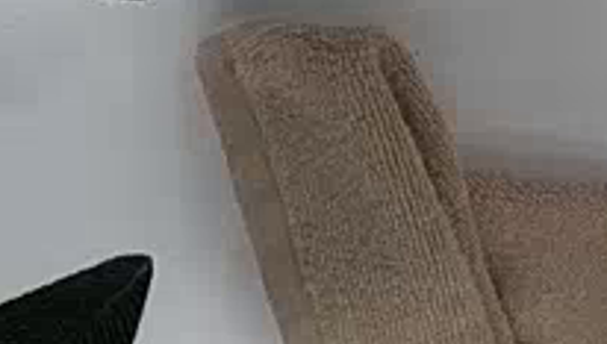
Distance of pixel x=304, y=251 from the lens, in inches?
It's 9 inches away.
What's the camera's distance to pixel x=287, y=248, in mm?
222 millimeters.
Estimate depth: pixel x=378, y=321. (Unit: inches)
Pixel x=378, y=321 sits about 8 inches away.
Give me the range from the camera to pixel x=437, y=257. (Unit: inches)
Maybe 8 inches.
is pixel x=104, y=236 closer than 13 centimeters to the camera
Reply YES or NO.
NO.
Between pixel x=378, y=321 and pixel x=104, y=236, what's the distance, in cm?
The distance is about 12 centimeters.
